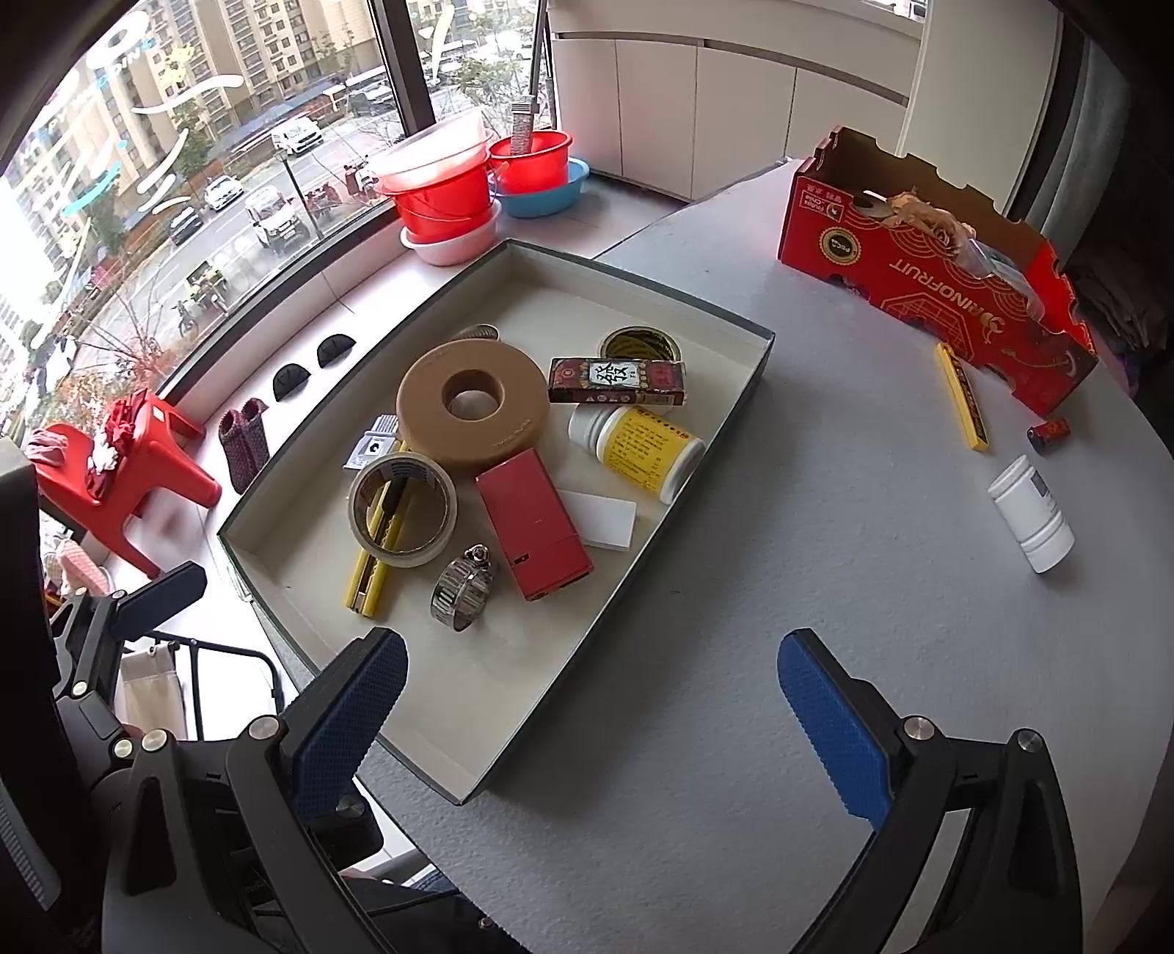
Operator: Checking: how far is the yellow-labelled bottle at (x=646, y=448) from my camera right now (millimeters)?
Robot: About 199 millimeters
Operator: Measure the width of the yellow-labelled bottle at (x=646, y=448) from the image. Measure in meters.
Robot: About 0.031 meters
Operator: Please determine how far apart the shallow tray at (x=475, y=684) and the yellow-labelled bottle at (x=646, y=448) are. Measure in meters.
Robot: About 0.133 meters
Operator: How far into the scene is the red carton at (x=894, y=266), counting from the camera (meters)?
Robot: About 0.251 meters
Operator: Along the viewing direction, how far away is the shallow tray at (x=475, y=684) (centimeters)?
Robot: About 19.3 centimeters
